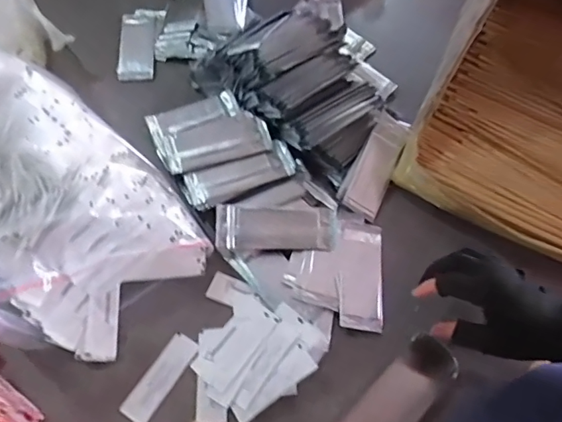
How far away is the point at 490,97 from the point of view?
62.1 centimetres

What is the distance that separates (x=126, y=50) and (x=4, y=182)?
0.29 meters

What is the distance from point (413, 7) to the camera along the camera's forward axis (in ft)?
2.88

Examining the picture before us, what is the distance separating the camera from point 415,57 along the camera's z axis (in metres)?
0.93

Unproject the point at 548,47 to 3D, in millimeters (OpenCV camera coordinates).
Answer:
(371, -226, 652)

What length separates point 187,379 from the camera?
1.576 feet

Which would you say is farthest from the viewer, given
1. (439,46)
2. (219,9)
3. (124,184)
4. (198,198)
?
(439,46)

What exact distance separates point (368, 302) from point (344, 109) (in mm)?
224

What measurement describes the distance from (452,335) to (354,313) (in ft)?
0.36

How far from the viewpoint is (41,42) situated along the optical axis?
62.4cm

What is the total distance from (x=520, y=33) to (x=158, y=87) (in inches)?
20.09

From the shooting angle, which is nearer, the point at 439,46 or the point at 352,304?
the point at 352,304

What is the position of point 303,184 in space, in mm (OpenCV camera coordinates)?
(27, -32, 555)

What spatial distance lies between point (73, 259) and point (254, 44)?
0.31 meters

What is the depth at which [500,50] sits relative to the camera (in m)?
0.65

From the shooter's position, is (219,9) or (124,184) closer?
(124,184)

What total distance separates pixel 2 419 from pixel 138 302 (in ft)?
0.51

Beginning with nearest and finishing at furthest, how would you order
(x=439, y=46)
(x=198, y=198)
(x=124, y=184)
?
(x=124, y=184), (x=198, y=198), (x=439, y=46)

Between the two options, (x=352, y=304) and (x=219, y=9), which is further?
(x=219, y=9)

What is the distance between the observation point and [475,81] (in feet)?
2.10

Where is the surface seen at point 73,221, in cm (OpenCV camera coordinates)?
(-20.9, 1.1, 47.7)

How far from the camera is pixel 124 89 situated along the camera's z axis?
64.6 centimetres

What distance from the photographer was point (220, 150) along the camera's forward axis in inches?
22.16
